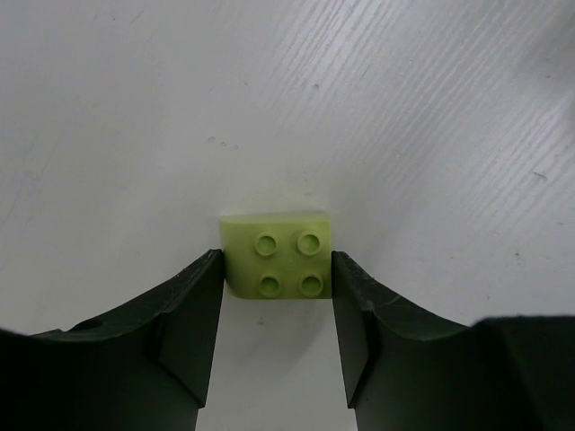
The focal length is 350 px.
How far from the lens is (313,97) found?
141 millimetres

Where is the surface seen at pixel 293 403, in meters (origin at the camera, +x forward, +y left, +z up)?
(0.173, -0.002, -0.091)

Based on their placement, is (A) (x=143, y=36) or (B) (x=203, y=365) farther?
(A) (x=143, y=36)

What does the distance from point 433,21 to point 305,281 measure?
0.365 ft

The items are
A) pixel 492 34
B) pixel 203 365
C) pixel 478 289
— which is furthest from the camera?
pixel 478 289

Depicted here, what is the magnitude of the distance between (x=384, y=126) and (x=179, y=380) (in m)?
0.12

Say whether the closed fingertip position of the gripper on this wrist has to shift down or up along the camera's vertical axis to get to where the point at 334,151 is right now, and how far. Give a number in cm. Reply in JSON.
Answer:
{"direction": "up", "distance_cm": 4.5}

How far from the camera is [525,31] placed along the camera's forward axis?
0.13 m

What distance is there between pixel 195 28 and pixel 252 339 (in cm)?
13.7

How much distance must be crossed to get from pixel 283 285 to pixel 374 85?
0.09 meters

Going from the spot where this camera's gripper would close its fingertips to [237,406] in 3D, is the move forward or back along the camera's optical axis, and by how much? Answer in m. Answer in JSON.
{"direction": "forward", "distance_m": 0.026}

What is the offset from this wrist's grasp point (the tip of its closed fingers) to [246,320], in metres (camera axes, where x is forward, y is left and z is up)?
(0.015, 0.014, -0.030)

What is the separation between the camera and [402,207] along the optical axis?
0.487 ft

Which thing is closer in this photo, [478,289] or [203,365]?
[203,365]

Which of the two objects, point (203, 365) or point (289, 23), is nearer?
point (203, 365)

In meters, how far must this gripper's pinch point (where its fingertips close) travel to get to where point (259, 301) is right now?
0.03

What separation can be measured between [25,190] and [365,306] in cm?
15.8

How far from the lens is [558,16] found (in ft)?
0.42

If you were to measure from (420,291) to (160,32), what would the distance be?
6.05 inches

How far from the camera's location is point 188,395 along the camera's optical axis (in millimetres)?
93

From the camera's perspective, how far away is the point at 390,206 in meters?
0.15

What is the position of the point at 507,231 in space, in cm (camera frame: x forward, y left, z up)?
(14.8, -9.2, -0.5)

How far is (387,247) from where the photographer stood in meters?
0.15

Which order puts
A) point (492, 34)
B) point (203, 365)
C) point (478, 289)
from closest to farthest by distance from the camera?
point (203, 365), point (492, 34), point (478, 289)

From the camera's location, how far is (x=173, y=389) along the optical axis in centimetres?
8.3

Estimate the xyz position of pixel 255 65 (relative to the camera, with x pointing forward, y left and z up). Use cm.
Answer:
(13.9, 1.4, 6.2)

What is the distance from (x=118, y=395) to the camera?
0.06 meters
